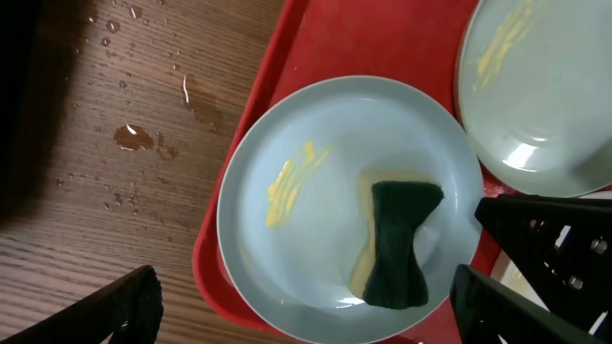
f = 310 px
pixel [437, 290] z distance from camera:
0.23 metres.
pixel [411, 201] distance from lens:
0.20 metres.
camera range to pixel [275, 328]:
0.23 metres.
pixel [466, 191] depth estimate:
0.23 metres.
